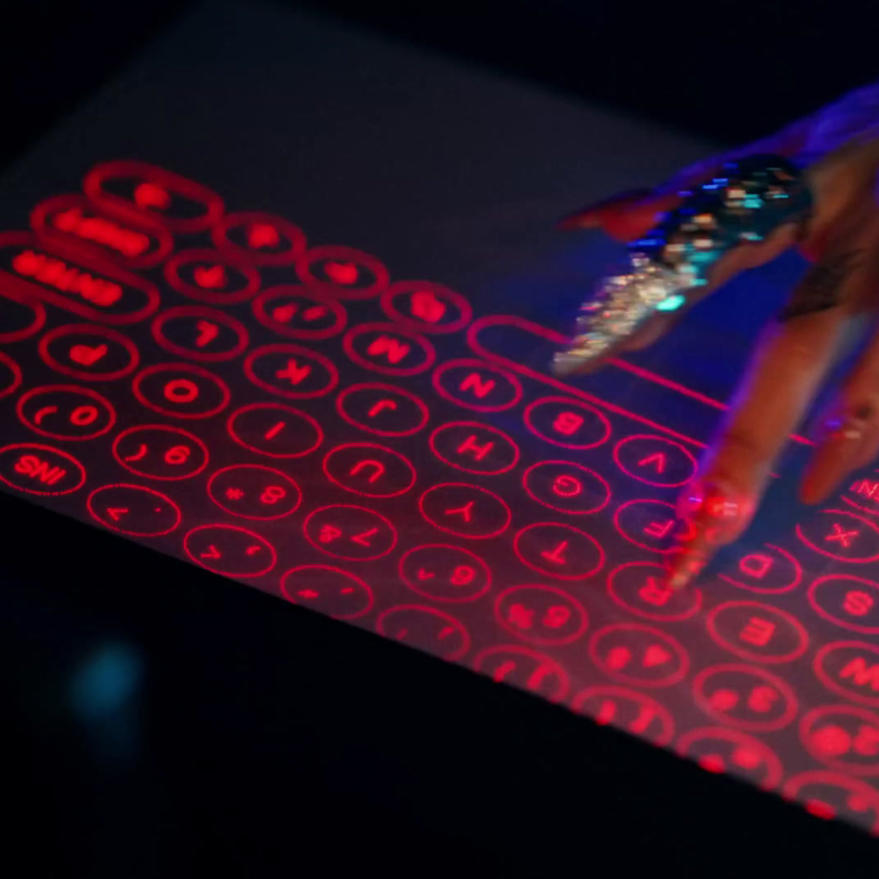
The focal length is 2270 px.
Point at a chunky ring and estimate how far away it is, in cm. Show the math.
Location: (687, 251)
Edges: (554, 361), (790, 162)
Apparent size = sqrt((790 - 554)^2 + (361 - 162)^2) = 309 px
Actual size: about 6.0 cm
Depth = focal length * actual size / apparent size = 2270 * 6.0 / 309 = 44.1 cm
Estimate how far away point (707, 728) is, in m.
0.40
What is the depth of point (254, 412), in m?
0.44
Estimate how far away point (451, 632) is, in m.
0.41
